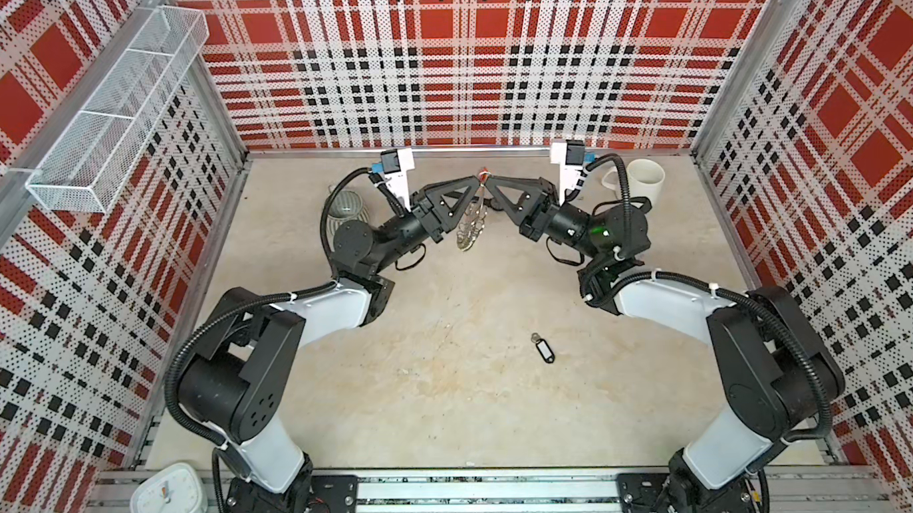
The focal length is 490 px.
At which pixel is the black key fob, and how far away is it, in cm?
(541, 345), 90.9 cm
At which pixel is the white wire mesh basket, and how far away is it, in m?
(163, 53), 0.822 m
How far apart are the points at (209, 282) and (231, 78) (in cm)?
46.3
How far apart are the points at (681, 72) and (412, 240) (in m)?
0.791
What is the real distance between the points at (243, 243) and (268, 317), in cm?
62.7
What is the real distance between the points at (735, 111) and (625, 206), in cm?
75.3
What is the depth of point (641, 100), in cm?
118.3
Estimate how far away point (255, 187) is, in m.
1.202
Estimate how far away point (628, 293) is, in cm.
64.7
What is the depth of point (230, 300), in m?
0.506
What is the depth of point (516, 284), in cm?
101.5
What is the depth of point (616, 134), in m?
1.268
